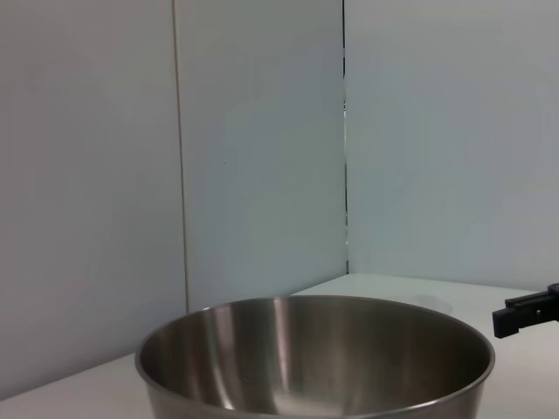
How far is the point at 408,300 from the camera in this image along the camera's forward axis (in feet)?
2.526

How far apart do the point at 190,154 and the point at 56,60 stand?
193 millimetres

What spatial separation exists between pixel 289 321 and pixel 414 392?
109 millimetres

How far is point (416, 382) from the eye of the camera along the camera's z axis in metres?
0.377

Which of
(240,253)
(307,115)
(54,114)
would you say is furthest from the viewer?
(307,115)

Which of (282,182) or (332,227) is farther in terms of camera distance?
(332,227)

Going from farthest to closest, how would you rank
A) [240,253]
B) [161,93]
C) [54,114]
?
1. [240,253]
2. [161,93]
3. [54,114]

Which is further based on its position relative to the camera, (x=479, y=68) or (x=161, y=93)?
(x=479, y=68)

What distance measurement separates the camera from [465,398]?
0.256 m

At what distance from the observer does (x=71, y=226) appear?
530 mm

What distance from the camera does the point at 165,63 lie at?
0.623m

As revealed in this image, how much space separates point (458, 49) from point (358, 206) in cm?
30.5

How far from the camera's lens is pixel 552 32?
76.0 cm

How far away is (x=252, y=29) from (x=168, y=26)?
16.3cm

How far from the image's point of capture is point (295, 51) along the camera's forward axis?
0.835 m

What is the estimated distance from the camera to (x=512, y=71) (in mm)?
794

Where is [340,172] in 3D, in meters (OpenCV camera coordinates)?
(0.119, -0.071, 0.952)

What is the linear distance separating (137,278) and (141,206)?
8.0cm

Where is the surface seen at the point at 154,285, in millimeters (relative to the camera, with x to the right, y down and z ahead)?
(-138, 86, 615)

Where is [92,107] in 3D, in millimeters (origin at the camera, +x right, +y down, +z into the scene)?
(-185, -106, 546)

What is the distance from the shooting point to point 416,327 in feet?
1.286

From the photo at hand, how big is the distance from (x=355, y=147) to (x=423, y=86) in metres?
0.153
